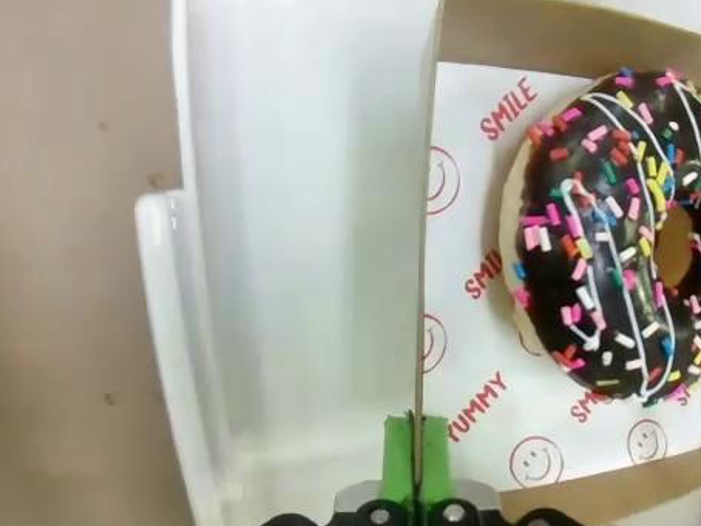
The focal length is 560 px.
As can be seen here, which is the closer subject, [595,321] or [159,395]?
[595,321]

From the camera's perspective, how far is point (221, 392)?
17.8 cm

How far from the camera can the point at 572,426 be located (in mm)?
147

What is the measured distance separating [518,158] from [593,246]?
0.030 meters

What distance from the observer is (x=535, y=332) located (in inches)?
5.34

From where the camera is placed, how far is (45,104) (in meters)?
0.166

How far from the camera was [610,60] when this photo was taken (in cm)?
12.9

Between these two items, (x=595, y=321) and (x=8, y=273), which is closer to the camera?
(x=595, y=321)

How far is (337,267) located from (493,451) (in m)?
0.084

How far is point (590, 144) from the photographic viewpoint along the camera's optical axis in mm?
109

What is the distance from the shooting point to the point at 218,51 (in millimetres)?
169

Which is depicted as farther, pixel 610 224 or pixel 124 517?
pixel 124 517

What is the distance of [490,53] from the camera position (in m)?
0.129

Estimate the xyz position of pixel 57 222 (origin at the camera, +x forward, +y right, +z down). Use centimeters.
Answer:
(17.4, -10.1, -1.4)

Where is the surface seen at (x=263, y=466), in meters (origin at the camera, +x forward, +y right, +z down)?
(0.202, -0.034, 0.078)

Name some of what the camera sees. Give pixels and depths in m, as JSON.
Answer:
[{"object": "cardboard holder", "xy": [459, 30], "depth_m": 0.120}]

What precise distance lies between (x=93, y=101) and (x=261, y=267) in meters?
0.083

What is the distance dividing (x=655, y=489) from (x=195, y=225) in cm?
16.2
